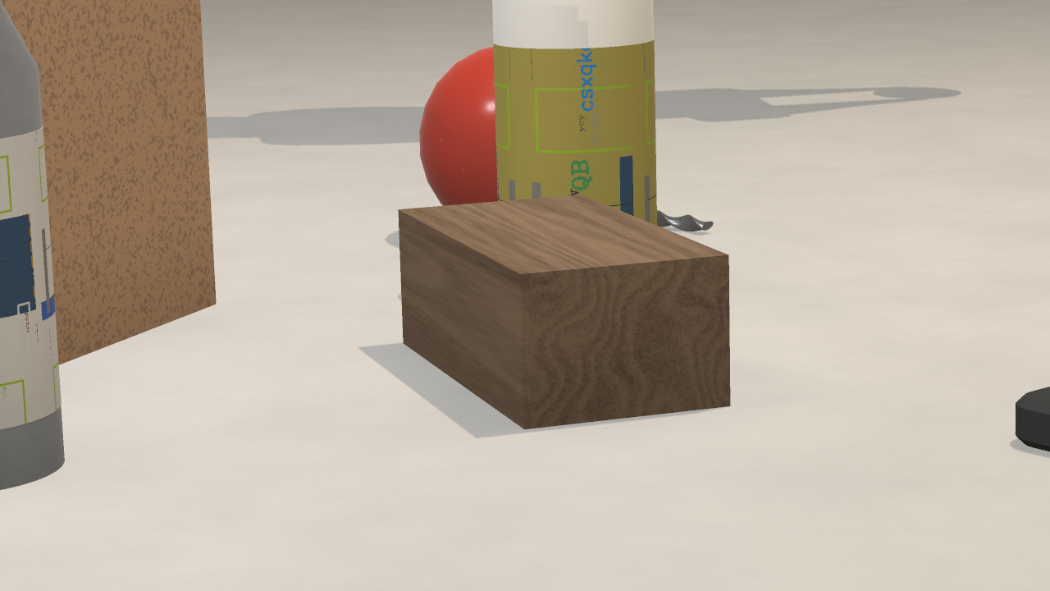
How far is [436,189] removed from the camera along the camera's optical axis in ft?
2.95

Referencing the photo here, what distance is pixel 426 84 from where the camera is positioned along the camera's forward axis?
142.0 cm

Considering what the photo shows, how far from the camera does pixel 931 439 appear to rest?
0.61 meters

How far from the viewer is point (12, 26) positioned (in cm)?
59.2

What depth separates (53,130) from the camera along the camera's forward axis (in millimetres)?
715

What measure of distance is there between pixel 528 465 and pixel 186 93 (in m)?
0.24

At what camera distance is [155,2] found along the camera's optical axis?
0.76 m

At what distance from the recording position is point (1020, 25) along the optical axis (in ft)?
5.52

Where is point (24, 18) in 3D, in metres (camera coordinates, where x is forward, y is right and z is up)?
(0.699, -0.144, 0.080)

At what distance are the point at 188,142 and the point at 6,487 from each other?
216 millimetres

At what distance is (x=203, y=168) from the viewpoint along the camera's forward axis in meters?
0.80

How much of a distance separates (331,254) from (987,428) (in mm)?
331

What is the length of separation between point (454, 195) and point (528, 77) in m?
0.12

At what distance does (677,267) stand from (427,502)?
110 mm

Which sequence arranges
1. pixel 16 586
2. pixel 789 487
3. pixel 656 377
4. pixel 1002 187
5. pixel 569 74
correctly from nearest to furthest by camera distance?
pixel 16 586
pixel 789 487
pixel 656 377
pixel 569 74
pixel 1002 187

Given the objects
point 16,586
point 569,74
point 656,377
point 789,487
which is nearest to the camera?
point 16,586

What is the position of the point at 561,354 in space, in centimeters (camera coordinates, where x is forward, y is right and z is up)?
(63.5, 1.0, -1.5)

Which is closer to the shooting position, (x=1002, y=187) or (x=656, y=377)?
(x=656, y=377)

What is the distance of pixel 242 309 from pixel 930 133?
47.1cm

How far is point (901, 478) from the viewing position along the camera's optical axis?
1.905 feet

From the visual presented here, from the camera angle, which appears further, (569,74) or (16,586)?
(569,74)

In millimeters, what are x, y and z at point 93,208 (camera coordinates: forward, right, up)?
(737, -131, 26)
